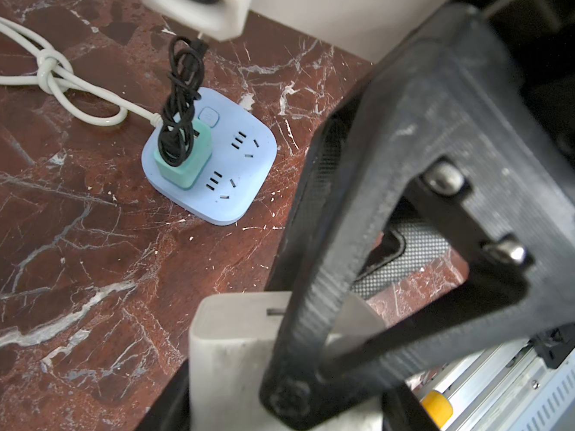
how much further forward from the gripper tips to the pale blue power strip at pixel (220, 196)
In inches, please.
6.5 in

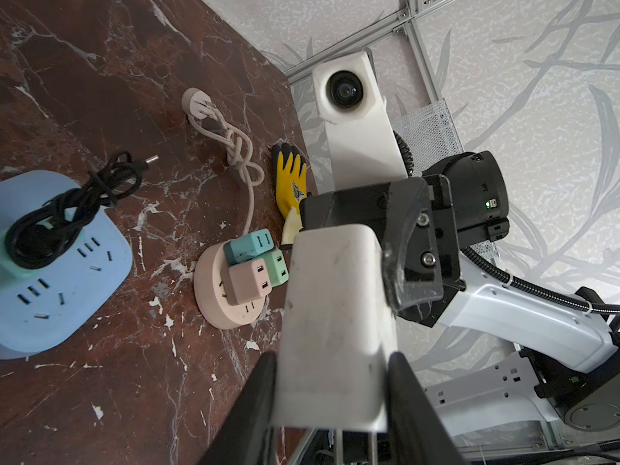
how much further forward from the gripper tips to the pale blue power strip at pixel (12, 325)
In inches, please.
2.5 in

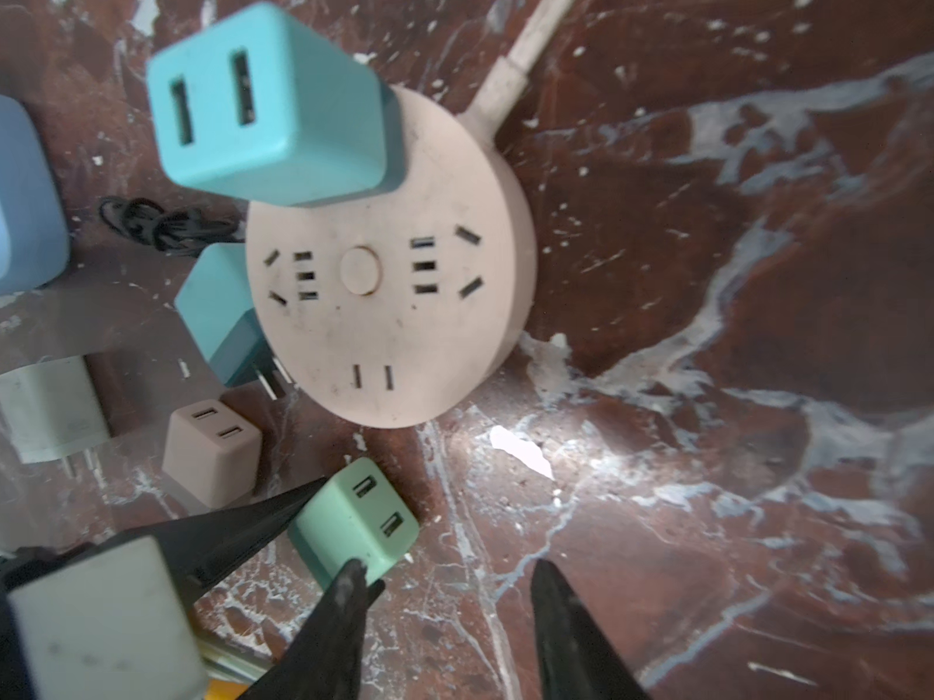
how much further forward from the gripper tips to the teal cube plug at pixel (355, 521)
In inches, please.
1.9 in

